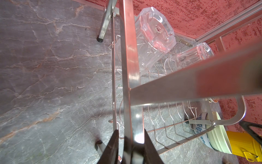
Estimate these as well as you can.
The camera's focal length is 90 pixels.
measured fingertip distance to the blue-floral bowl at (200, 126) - 33.7 centimetres
